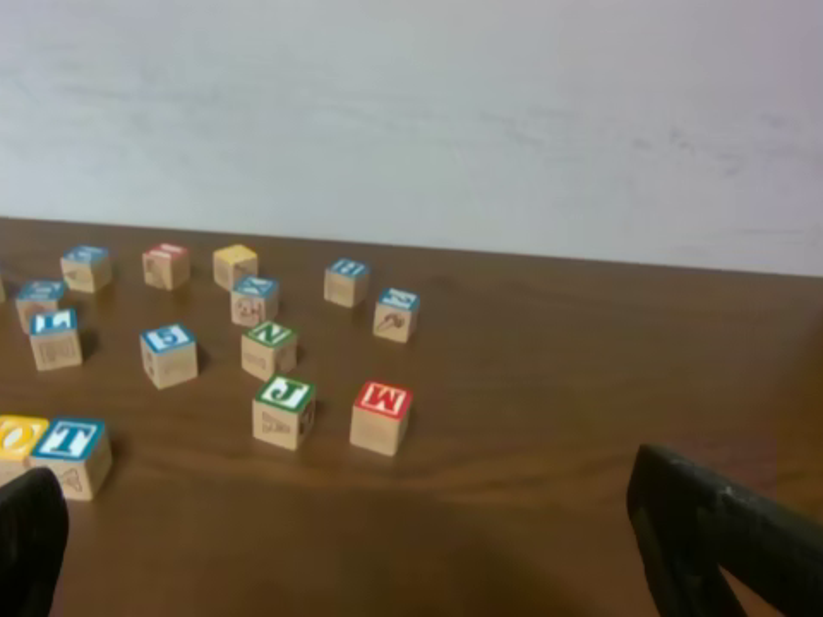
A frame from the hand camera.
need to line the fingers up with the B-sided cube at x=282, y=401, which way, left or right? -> Left.
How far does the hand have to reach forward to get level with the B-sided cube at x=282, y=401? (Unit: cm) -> 20.9 centimetres.
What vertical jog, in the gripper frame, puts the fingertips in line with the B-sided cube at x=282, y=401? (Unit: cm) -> 12.1 centimetres down.
